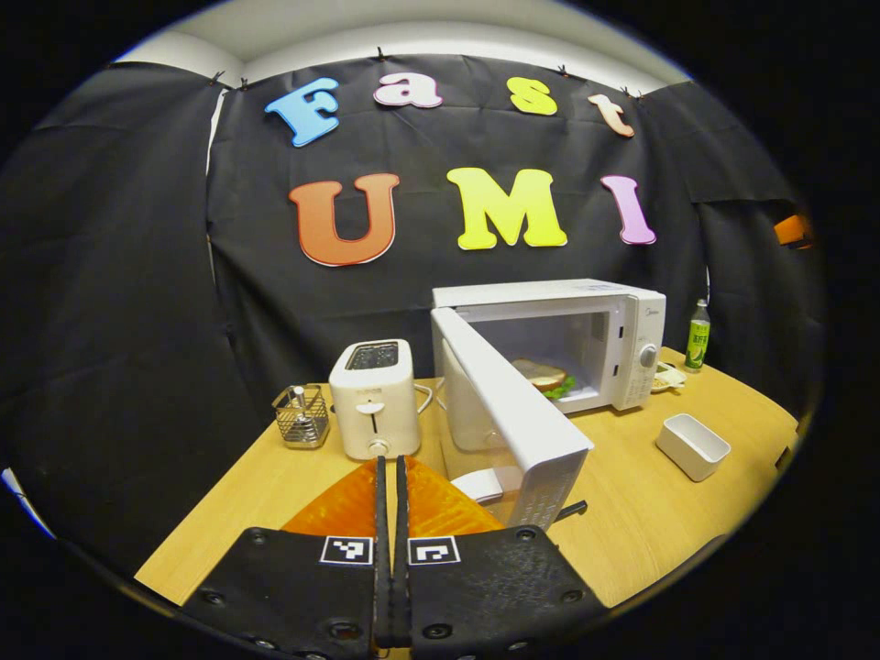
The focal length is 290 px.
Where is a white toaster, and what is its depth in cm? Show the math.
Position in the image: (371, 377)
Edge pixels: (334, 404), (414, 396)
Apparent size = √((414 - 334)² + (404 - 396)²) = 80 px
Physical size ≈ 10.8 cm
Distance = focal length × physical size / apparent size = 290 × 10.8 / 80 = 39.1 cm
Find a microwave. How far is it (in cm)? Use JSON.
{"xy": [579, 326], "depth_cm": 47.2}
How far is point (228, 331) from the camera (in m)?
0.712
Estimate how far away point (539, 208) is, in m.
0.707
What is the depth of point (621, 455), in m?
0.298
